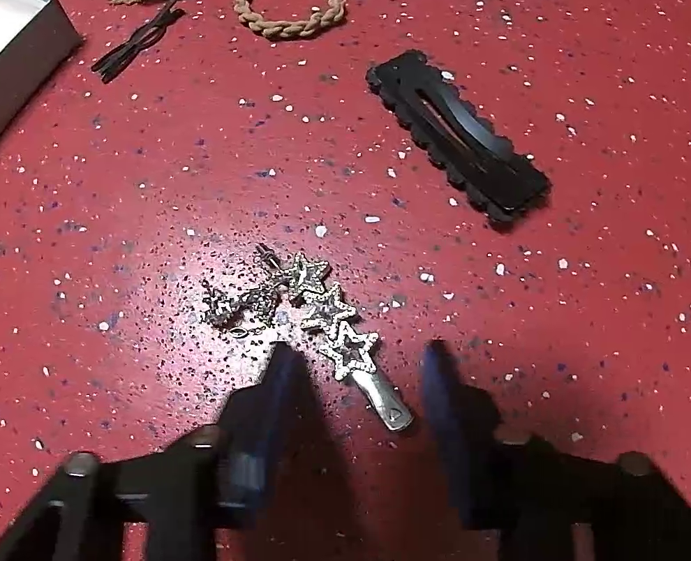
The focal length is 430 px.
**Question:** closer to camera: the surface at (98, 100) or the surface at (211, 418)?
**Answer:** The surface at (211, 418), I think.

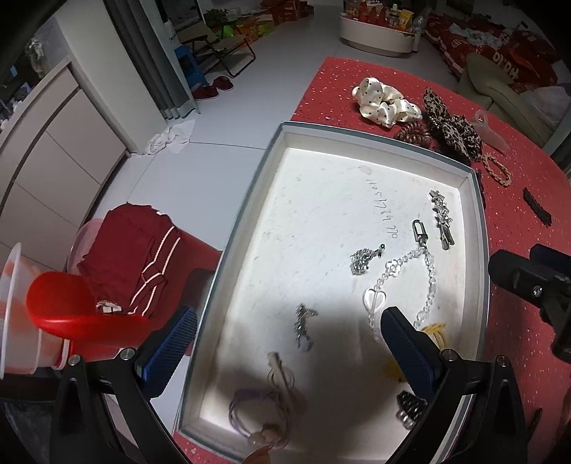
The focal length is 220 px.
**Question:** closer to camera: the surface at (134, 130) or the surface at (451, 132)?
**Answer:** The surface at (451, 132), I think.

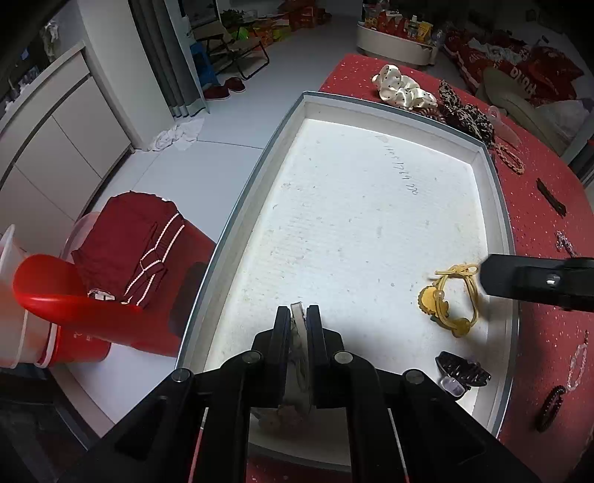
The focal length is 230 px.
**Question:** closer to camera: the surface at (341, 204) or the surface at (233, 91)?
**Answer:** The surface at (341, 204), I think.

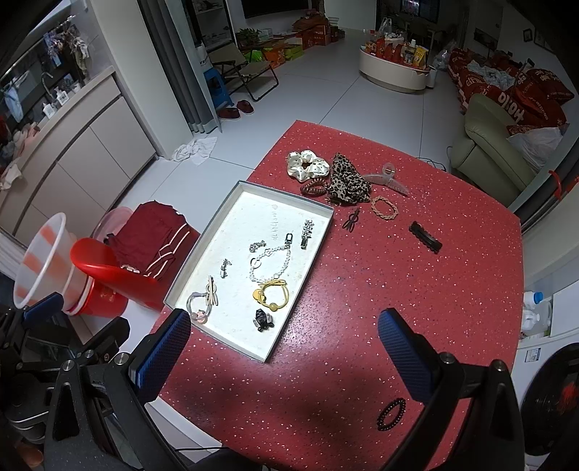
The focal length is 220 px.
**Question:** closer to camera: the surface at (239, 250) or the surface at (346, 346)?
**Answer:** The surface at (346, 346), I think.

